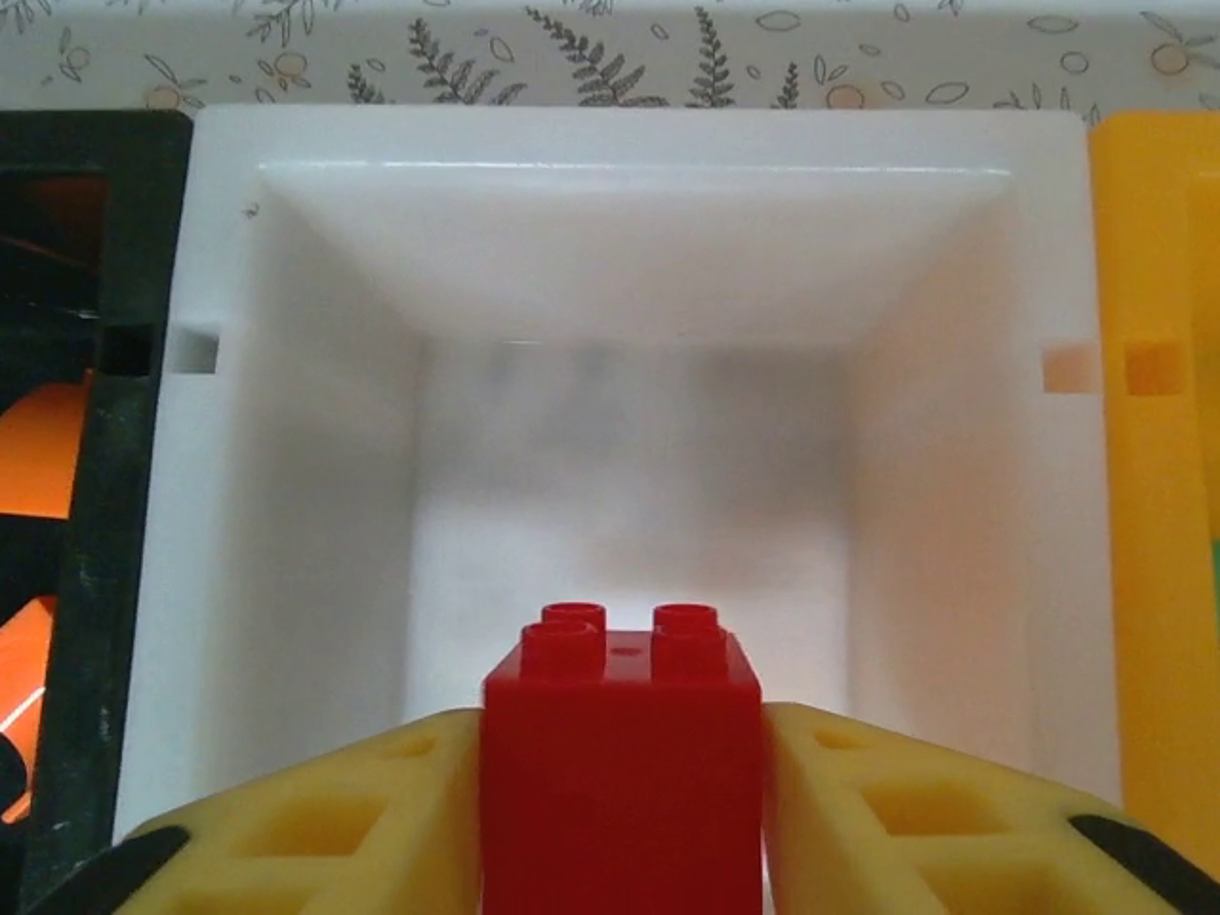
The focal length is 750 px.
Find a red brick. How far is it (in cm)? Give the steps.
Position in the image: (620, 753)
Opposite edges: (481, 758), (767, 758)
Apparent size = 767 − 481 = 286 px
Real size ≈ 3.2 cm
Distance from the camera = focal length × real size ÷ apparent size = 750 × 3.2 ÷ 286 = 8.4 cm
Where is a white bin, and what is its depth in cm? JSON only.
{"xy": [305, 420], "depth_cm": 11.8}
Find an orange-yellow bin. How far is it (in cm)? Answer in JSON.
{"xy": [1154, 477], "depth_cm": 8.9}
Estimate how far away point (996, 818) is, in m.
0.065
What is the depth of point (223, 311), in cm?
9.7
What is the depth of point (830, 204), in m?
0.102
